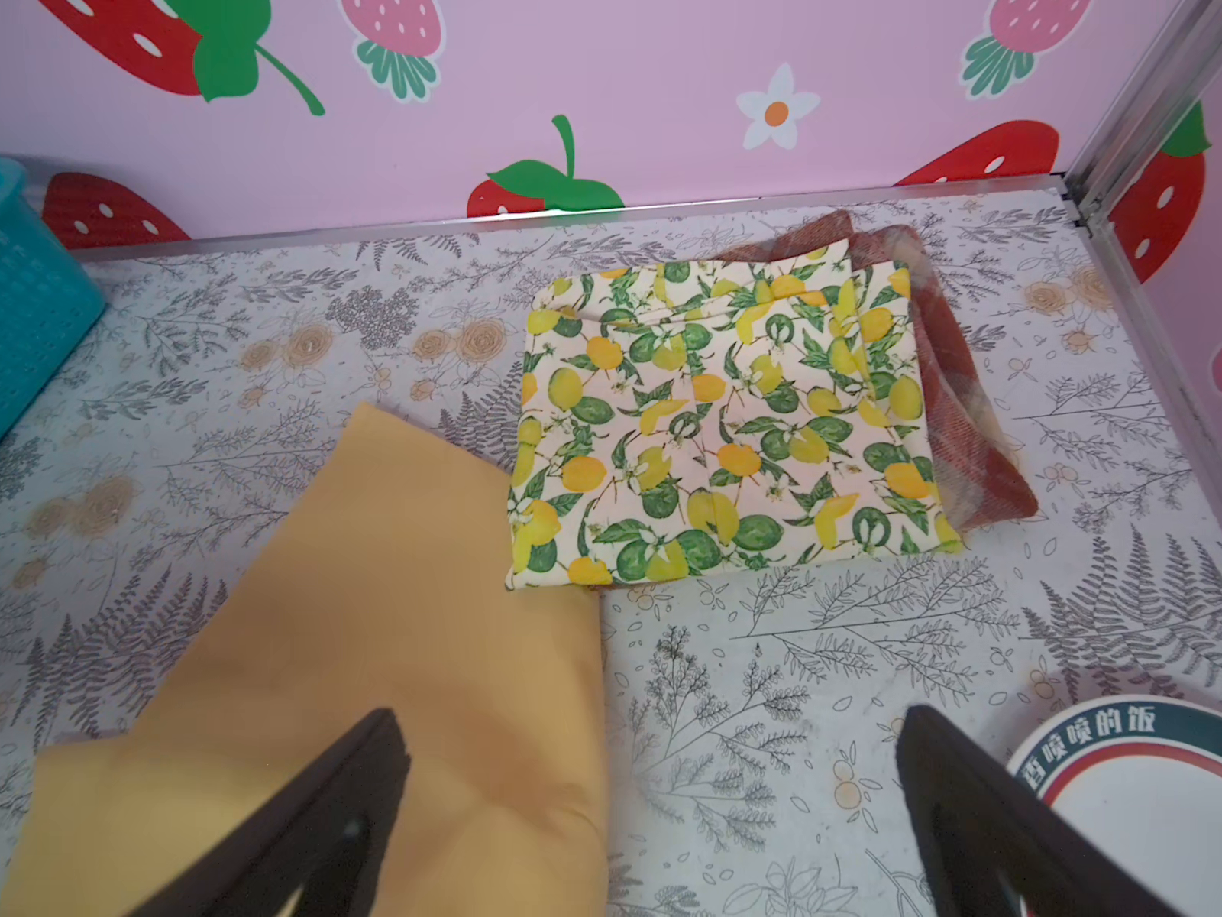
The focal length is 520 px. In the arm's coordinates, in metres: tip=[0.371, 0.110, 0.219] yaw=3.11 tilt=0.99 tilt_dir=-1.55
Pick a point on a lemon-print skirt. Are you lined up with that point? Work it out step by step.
Lemon-print skirt: at (720, 429)
Where the gripper would land if lowered vertically: (681, 751)
Gap right in the picture ~ 0.030 m
Gap up in the picture ~ 0.148 m
Picture right, in the arm's axes = (cos(yaw), sin(yaw)) = (cos(3.11), sin(3.11)) = (-1.000, 0.032)
Picture up, in the arm's axes = (-sin(yaw), cos(yaw)) = (-0.032, -1.000)
Move = gap right * picture right + gap up * picture up = 0.030 * (-1.000, 0.032) + 0.148 * (-0.032, -1.000) = (-0.035, -0.147) m
New position = tip + move = (0.371, 0.110) + (-0.035, -0.147) = (0.336, -0.037) m
Distance to move = sqrt((-0.035)**2 + (-0.147)**2) = 0.151 m
Lined up (within 0.02 m)? 0.151 >= 0.02, so no
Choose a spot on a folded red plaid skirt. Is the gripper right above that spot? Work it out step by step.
Folded red plaid skirt: at (974, 444)
Where the gripper would land if lowered vertically: (681, 751)
Gap right in the picture ~ 0.182 m
Gap up in the picture ~ 0.148 m
Picture right, in the arm's axes = (cos(yaw), sin(yaw)) = (cos(3.11), sin(3.11)) = (-1.000, 0.032)
Picture up, in the arm's axes = (-sin(yaw), cos(yaw)) = (-0.032, -1.000)
Move = gap right * picture right + gap up * picture up = 0.182 * (-1.000, 0.032) + 0.148 * (-0.032, -1.000) = (-0.187, -0.142) m
New position = tip + move = (0.371, 0.110) + (-0.187, -0.142) = (0.184, -0.032) m
Distance to move = sqrt((-0.187)**2 + (-0.142)**2) = 0.235 m
Lined up (within 0.02 m)? 0.235 >= 0.02, so no
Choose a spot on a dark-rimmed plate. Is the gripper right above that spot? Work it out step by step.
Dark-rimmed plate: at (1197, 811)
Where the gripper would land if lowered vertically: (681, 751)
Gap right in the picture ~ 0.238 m
Gap up in the picture ~ -0.025 m
Picture right, in the arm's axes = (cos(yaw), sin(yaw)) = (cos(3.11), sin(3.11)) = (-1.000, 0.032)
Picture up, in the arm's axes = (-sin(yaw), cos(yaw)) = (-0.032, -1.000)
Move = gap right * picture right + gap up * picture up = 0.238 * (-1.000, 0.032) + (-0.025) * (-0.032, -1.000) = (-0.237, 0.033) m
New position = tip + move = (0.371, 0.110) + (-0.237, 0.033) = (0.134, 0.143) m
Distance to move = sqrt((-0.237)**2 + 0.033**2) = 0.239 m
Lined up (within 0.02 m)? 0.239 >= 0.02, so no
